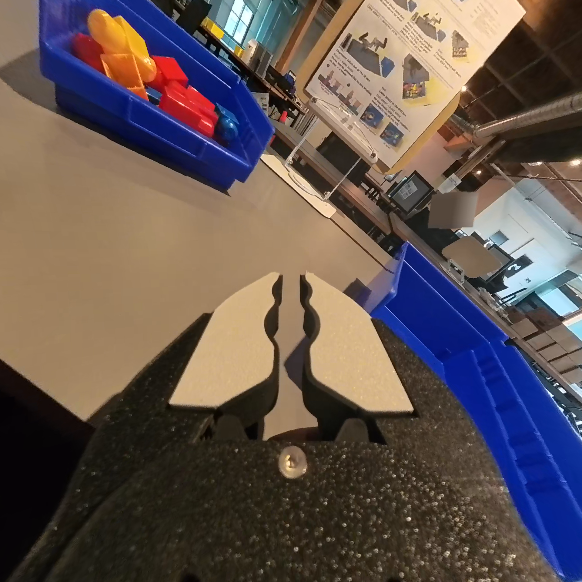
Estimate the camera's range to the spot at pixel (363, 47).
21.6 in or so.

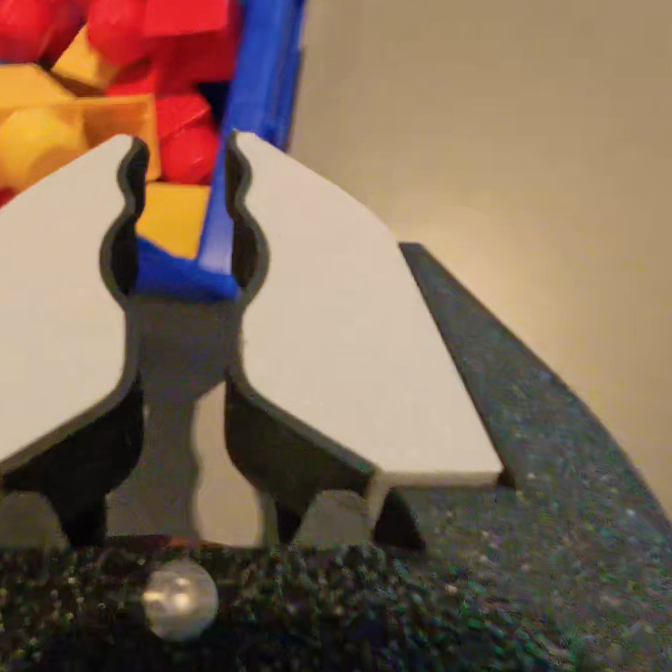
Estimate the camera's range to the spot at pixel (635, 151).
9.7 in or so.

